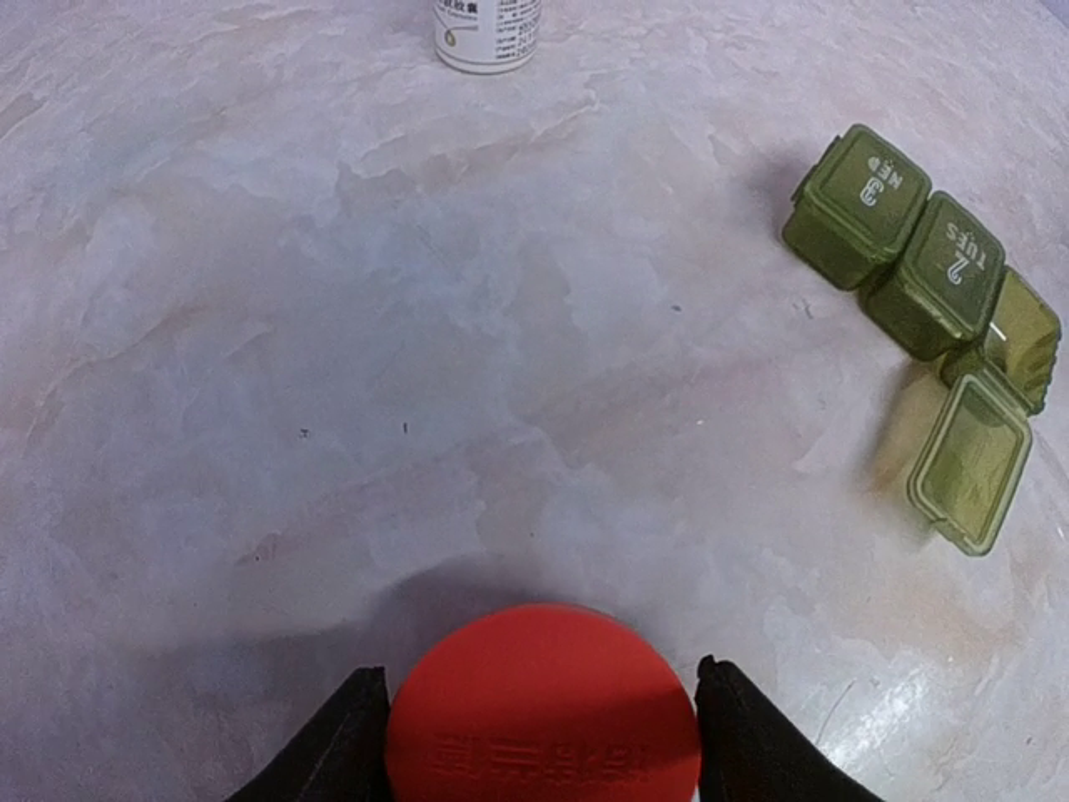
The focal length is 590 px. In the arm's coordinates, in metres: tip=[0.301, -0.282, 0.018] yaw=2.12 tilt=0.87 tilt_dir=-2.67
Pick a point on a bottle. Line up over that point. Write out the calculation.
Bottle: at (485, 37)
Going straight down, the gripper lands at: (543, 693)
Error right in the image ≈ -0.015 m
Error up in the image ≈ 0.170 m
Image right, in the arm's axes = (cos(yaw), sin(yaw)) = (cos(2.12), sin(2.12)) = (-0.522, 0.853)
Image up, in the arm's axes = (-sin(yaw), cos(yaw)) = (-0.853, -0.522)
Move = error right × image right + error up × image up = -0.015 × (-0.522, 0.853) + 0.170 × (-0.853, -0.522) = (-0.137, -0.102) m
Target = tip + move = (0.301, -0.282) + (-0.137, -0.102) = (0.164, -0.384) m
Length of the move = √((-0.137)² + (-0.102)²) = 0.171 m
Lined up to begin with (within 0.02 m)? 0.171 ≥ 0.02, so no
